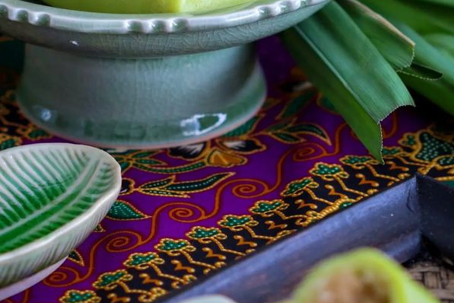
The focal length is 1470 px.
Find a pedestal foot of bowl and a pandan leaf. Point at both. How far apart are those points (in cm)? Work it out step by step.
Pedestal foot of bowl: pixel (141, 95), depth: about 47.1 cm
Pandan leaf: pixel (347, 71), depth: about 47.8 cm
Offset in the image plane: about 6.7 cm
Depth offset = 47.8 - 47.1 = 0.7 cm
Straight-line distance = sqrt(offset in the image plane^2 + depth offset^2) = sqrt(6.7^2 + 0.7^2) = 6.7 cm
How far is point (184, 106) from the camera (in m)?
0.477
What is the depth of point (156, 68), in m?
0.466
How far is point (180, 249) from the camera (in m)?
0.425
